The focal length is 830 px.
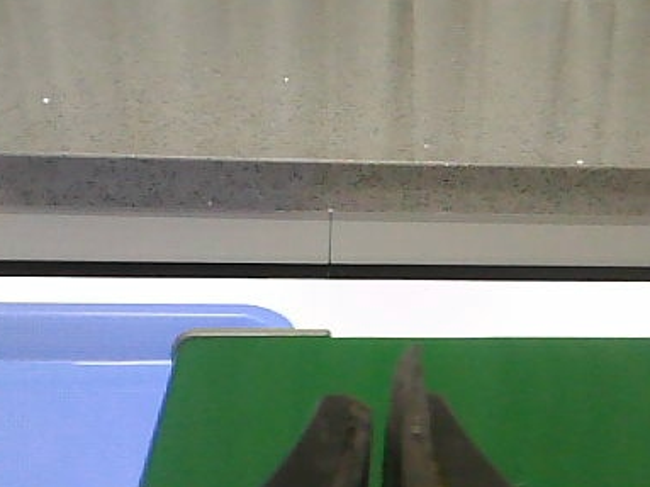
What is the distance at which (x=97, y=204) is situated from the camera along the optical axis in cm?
59.4

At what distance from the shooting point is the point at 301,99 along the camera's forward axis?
0.700 m

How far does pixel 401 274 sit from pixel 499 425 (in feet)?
0.877

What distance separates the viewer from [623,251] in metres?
0.605

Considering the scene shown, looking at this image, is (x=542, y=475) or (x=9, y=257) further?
(x=9, y=257)

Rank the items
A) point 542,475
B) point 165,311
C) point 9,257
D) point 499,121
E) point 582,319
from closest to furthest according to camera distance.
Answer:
point 542,475 → point 165,311 → point 582,319 → point 9,257 → point 499,121

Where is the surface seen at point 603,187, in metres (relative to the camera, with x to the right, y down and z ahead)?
(0.197, -0.040, 0.580)

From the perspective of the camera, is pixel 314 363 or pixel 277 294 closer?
pixel 314 363

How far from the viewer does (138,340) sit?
51.6cm

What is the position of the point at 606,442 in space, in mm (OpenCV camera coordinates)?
(123, 86, 354)

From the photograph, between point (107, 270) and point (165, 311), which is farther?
point (107, 270)

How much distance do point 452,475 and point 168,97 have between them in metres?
0.640

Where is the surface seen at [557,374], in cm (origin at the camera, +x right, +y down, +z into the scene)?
(11.3, 6.4, 39.8)

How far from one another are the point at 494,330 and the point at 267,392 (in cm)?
22.6

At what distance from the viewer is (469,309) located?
1.912ft

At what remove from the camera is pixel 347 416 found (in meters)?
0.108

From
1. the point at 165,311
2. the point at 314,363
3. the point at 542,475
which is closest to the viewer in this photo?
the point at 542,475

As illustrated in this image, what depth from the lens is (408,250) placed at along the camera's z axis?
0.614 metres

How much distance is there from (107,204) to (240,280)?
107 millimetres

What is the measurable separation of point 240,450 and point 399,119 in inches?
14.54

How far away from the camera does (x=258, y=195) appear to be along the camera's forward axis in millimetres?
589

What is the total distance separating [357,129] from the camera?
0.635m

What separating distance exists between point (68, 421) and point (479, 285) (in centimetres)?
30.0
